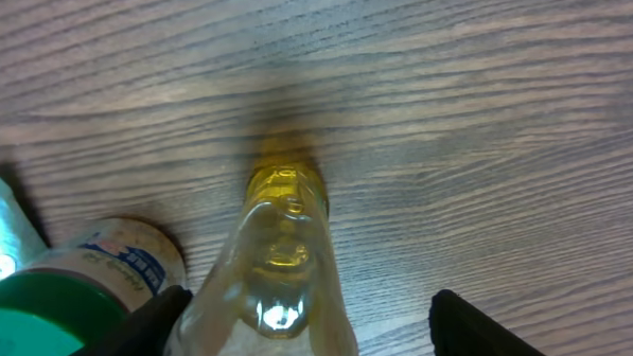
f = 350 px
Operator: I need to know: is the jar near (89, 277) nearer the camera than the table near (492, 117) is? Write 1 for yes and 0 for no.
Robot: 1
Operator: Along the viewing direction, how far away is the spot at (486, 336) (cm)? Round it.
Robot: Approx. 7 cm.
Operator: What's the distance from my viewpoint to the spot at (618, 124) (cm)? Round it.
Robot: Approx. 19 cm.
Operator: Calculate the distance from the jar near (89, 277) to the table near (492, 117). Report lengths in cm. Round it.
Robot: Approx. 20 cm.
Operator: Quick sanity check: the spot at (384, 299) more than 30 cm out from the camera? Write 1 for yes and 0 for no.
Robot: 0
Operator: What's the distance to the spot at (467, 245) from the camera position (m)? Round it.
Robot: Approx. 0.20 m.
